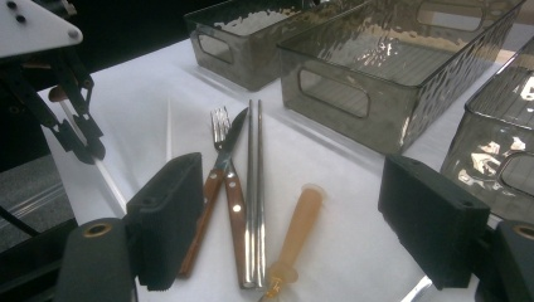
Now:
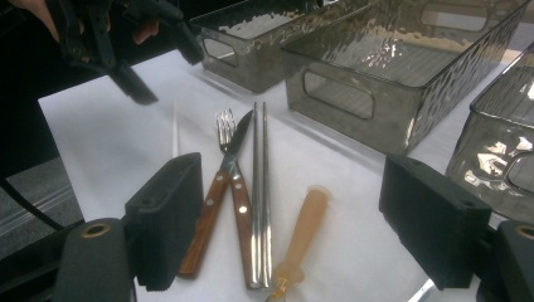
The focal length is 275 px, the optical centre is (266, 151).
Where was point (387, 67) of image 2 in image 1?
[382, 66]
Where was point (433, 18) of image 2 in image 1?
[429, 17]
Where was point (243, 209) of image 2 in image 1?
[237, 208]
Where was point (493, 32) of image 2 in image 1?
[487, 32]
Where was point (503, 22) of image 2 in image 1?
[497, 22]
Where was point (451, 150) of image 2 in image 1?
[445, 149]
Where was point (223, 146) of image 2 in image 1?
[218, 144]
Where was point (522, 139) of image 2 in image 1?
[515, 139]
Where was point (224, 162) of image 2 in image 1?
[219, 161]
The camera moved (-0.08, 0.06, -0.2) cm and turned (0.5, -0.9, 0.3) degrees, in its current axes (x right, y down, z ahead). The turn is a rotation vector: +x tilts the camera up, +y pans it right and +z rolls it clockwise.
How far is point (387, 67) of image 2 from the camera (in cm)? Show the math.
Match in image 1: (382, 66)
Lens distortion: small
Corrected for the turn = (382, 66) rotated by (-0.5, 0.9, -0.3) degrees = (386, 67)
Shift in x = 386 − 387 = -1 px, too small to triangulate
Depth ≈ 38.3 cm
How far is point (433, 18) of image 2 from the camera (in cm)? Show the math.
Match in image 1: (429, 17)
Lens distortion: small
Corrected for the turn = (429, 17) rotated by (-0.5, 0.9, -0.3) degrees = (433, 18)
Shift in x = 433 − 433 = 0 px, too small to triangulate
Depth ≈ 39.6 cm
